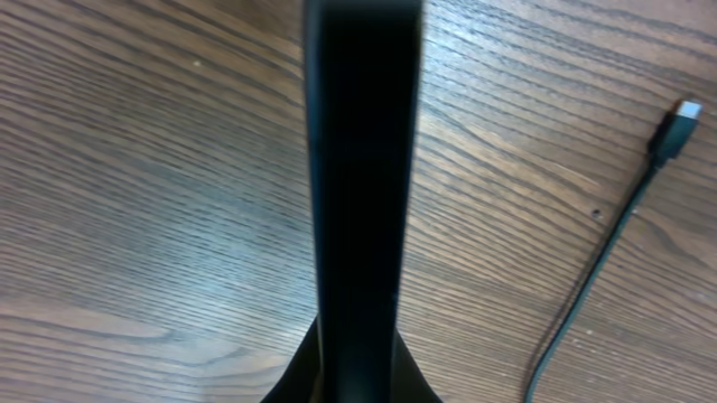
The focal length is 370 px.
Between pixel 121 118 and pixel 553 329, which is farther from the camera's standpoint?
pixel 553 329

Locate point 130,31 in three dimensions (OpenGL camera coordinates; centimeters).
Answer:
(-8.8, 6.6, -13.9)

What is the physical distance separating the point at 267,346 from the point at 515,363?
0.530 ft

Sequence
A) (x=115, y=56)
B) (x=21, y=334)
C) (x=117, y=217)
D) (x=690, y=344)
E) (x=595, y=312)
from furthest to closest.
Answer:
(x=690, y=344) > (x=595, y=312) > (x=21, y=334) > (x=117, y=217) > (x=115, y=56)

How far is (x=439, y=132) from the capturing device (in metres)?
0.169

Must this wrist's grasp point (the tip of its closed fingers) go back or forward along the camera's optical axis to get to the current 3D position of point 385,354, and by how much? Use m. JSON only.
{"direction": "back", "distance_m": 0.036}

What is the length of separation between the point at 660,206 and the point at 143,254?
27.6 cm

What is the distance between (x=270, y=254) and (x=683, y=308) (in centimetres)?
26.7

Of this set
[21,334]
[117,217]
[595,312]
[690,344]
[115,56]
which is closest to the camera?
[115,56]

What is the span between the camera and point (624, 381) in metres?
0.261

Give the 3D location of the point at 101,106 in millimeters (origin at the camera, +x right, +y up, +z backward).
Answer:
(-106, 39, -148)

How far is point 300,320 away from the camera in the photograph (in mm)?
205

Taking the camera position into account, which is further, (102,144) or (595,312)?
(595,312)

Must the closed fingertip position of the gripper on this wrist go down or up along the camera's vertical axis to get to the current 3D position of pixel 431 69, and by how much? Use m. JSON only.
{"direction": "up", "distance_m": 0.091}

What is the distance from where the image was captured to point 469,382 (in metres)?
0.242

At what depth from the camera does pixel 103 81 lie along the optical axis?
0.474ft

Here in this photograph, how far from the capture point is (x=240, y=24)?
0.465ft

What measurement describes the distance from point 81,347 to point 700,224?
1.170ft

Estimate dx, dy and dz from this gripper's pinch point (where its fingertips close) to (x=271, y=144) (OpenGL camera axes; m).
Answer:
(-0.038, 0.059, -0.067)

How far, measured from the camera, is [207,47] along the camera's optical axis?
0.144m

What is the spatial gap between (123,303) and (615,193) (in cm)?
26.7

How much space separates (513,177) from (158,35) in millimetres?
170

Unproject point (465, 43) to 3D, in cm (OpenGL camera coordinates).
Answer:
(4.5, 6.8, -15.4)

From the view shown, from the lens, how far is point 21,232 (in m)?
0.166

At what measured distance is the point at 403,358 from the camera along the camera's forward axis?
69 mm

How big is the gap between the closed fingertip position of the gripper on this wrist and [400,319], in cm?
12.5

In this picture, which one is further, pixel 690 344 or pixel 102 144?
pixel 690 344
